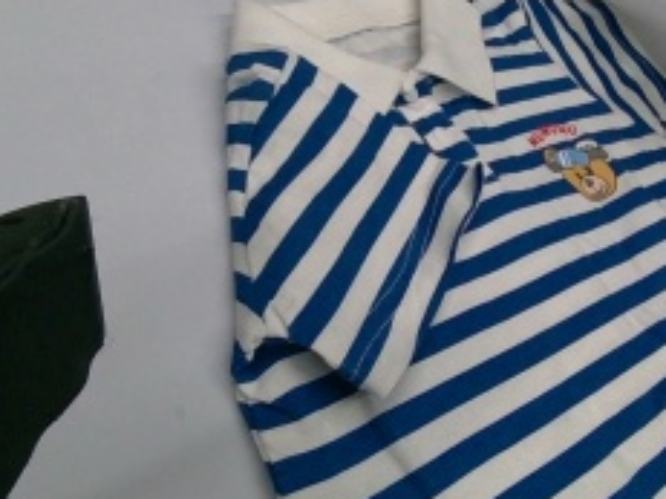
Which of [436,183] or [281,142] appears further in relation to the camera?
[436,183]

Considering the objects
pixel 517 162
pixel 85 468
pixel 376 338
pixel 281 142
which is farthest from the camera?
pixel 517 162

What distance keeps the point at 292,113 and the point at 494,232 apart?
0.309 ft

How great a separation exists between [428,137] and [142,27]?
129 mm

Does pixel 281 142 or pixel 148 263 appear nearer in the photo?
pixel 148 263

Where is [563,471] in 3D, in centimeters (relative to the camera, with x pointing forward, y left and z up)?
(20.5, -7.6, -7.3)

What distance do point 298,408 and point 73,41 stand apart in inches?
6.57

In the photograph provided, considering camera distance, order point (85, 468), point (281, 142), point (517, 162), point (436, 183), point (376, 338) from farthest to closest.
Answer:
point (517, 162) → point (436, 183) → point (281, 142) → point (376, 338) → point (85, 468)

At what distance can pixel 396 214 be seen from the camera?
0.237m

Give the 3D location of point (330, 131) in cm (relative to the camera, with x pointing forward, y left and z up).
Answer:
(23.6, 0.1, 4.5)

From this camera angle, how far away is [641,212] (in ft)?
0.948

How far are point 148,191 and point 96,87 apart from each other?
5.1cm

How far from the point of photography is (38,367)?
0.255 ft

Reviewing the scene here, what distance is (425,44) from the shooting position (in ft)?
0.942

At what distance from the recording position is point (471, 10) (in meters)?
0.320

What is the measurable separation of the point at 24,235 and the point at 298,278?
0.402 feet

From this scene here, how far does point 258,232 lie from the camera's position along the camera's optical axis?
20.7 cm

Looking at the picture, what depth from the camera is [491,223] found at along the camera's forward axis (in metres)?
0.254

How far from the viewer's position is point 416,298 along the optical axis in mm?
219

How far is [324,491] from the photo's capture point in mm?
177

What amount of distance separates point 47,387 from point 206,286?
0.408 ft

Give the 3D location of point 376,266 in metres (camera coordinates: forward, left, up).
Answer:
(0.218, -0.015, -0.006)
